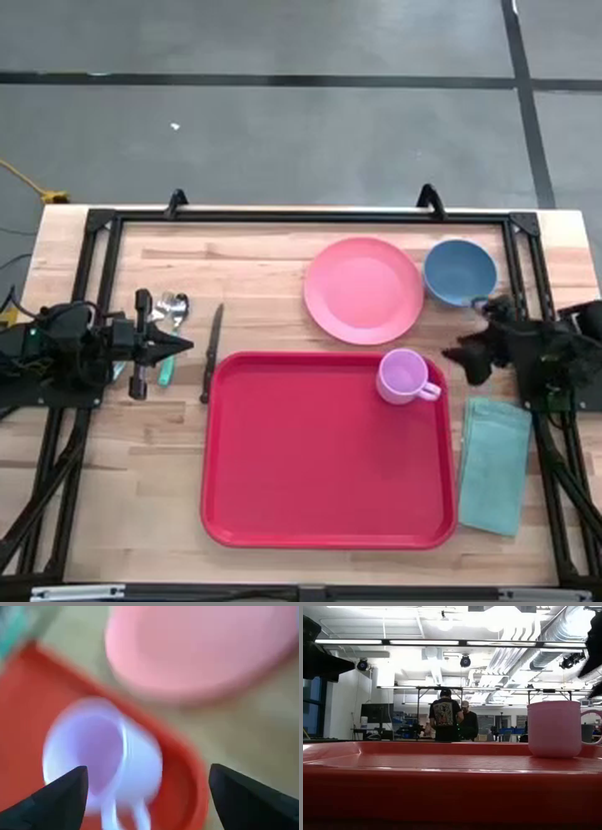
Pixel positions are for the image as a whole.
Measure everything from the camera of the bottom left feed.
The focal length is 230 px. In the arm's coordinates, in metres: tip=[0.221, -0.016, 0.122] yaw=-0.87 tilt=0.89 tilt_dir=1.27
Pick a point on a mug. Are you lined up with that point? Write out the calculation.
Mug: pixel (97, 766)
Going straight down, the gripper lands at: (217, 795)
Offset right in the image ≈ -0.103 m
Offset up in the image ≈ 0.030 m
Image right, in the arm's axes = (cos(yaw), sin(yaw)) = (cos(-0.87), sin(-0.87)) = (0.645, -0.764)
Image up, in the arm's axes = (-sin(yaw), cos(yaw)) = (0.764, 0.645)
Move = offset right × image right + offset up × image up = -0.103 × (0.645, -0.764) + 0.030 × (0.764, 0.645) = (-0.044, 0.098) m
Goal = tip + move = (0.221, -0.016) + (-0.044, 0.098) = (0.177, 0.082) m
Distance to move = √((-0.044)² + 0.098²) = 0.107 m
Lined up (within 0.02 m)? 0.107 ≥ 0.02, so no
